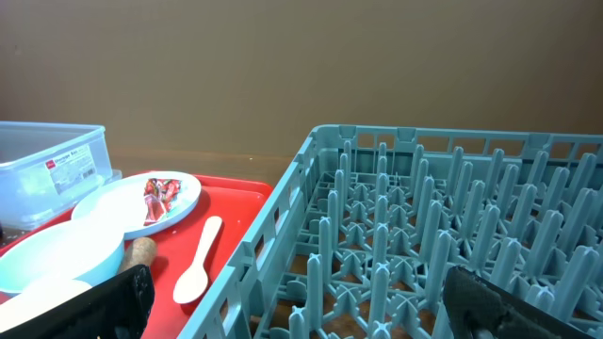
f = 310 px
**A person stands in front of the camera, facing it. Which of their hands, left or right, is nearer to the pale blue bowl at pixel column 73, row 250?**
right

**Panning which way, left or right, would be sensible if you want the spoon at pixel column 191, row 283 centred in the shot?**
left

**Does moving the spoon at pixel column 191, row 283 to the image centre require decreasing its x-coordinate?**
no

